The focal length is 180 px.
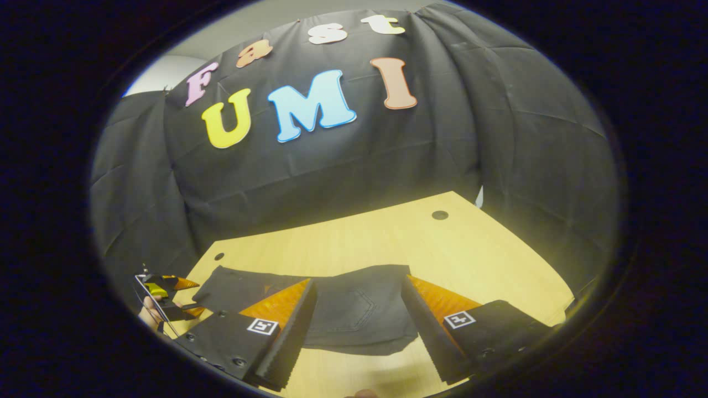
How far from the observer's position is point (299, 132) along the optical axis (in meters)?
0.66

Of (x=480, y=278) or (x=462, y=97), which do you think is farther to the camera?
(x=462, y=97)

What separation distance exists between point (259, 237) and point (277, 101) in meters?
0.68

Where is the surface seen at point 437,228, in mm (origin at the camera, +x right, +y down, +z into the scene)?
(264, 90, 517)

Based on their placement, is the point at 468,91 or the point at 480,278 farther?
the point at 468,91

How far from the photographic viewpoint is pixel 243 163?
0.67m

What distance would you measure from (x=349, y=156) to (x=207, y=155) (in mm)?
732

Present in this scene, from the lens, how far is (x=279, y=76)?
1.793 ft

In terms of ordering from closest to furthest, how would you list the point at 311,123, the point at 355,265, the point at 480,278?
1. the point at 480,278
2. the point at 355,265
3. the point at 311,123

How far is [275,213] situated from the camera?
0.76 meters

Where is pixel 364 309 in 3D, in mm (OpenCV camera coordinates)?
(20, 239, 295)

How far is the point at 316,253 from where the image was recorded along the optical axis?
530 millimetres

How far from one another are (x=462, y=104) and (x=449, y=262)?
31.47 inches

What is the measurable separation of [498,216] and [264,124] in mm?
1193

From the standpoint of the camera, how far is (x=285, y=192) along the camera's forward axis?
0.73 metres

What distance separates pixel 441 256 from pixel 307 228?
20.29 inches

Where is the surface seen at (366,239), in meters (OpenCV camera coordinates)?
(0.037, 0.129, 0.549)

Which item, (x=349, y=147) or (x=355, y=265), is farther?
(x=349, y=147)

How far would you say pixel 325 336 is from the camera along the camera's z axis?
238mm

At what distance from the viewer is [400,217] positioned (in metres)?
0.63

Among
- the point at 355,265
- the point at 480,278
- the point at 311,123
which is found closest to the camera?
the point at 480,278

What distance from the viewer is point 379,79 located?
59.2 centimetres

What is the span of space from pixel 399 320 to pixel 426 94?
89.6 cm
